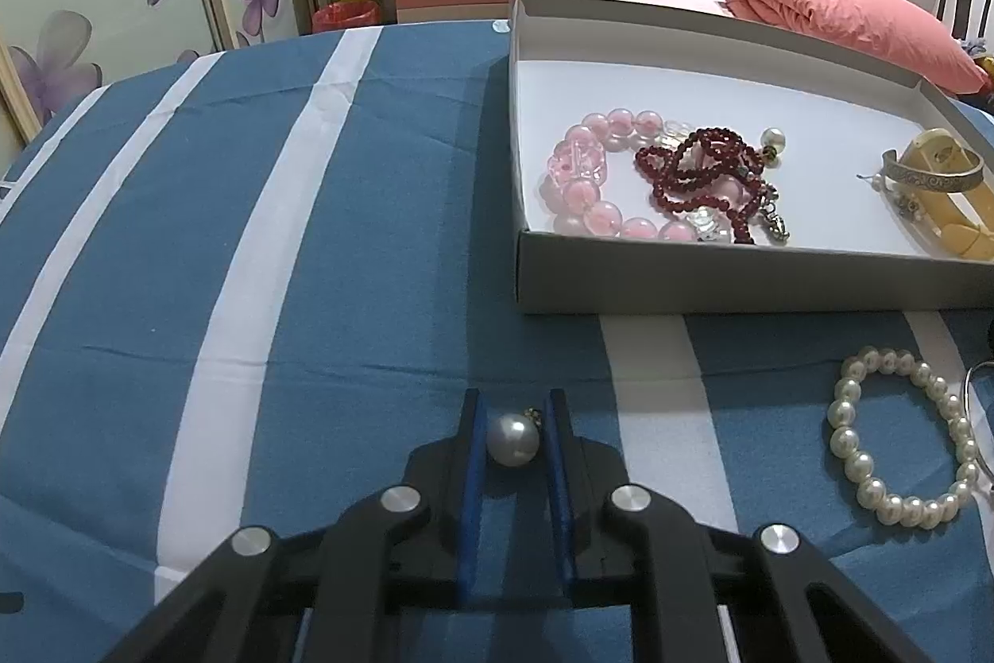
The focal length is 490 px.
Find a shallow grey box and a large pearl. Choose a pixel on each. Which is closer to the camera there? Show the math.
Shallow grey box: at (580, 54), depth: about 26.3 cm
Large pearl: at (509, 435), depth: about 11.8 cm
Compare the depths: 11.8 < 26.3
Closer to the camera: large pearl
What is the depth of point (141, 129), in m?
0.23
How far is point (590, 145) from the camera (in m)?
0.19
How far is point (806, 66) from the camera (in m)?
0.26
